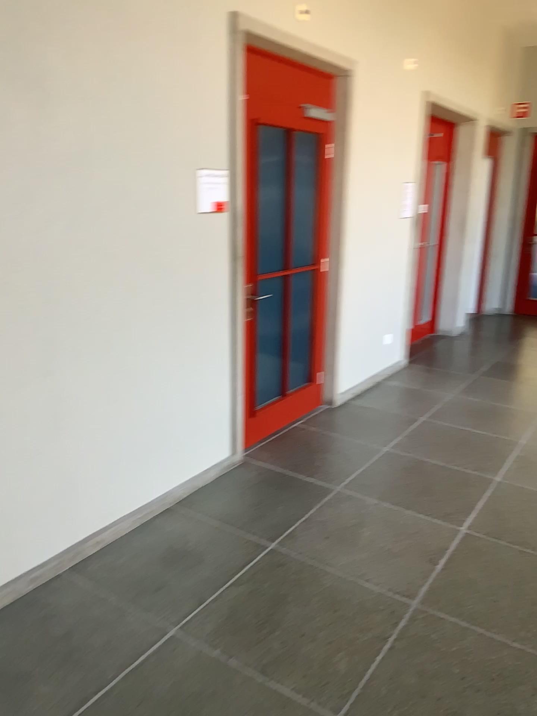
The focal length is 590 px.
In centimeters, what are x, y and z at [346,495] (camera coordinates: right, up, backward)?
(44, -80, -327)

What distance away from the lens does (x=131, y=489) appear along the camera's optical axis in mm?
2908

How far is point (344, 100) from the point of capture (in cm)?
407

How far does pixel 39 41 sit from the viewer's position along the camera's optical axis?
84.1 inches

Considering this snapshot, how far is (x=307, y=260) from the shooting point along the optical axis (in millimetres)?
4367

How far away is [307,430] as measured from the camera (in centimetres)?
412

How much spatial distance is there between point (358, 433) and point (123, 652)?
235cm

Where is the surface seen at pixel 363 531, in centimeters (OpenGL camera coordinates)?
(47, -89, -291)

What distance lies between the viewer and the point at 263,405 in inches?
156

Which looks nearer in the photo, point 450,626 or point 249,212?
point 450,626

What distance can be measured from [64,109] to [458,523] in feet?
8.52

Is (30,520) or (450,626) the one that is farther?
(30,520)

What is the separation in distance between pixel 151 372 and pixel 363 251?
90.1 inches

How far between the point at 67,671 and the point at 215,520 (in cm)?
107

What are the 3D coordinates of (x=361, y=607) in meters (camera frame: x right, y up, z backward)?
(0.37, -1.03, -2.37)

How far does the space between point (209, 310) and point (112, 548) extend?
1.29 m

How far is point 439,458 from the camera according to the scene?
12.2ft

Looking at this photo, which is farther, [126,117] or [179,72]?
[179,72]

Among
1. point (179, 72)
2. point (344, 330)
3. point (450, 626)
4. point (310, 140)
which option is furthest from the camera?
point (344, 330)

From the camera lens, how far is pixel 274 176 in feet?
11.9

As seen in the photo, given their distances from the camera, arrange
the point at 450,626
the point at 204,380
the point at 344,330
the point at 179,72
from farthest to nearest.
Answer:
the point at 344,330 > the point at 204,380 > the point at 179,72 > the point at 450,626

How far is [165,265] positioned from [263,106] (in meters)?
1.21

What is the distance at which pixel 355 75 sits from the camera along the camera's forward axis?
4.08 metres
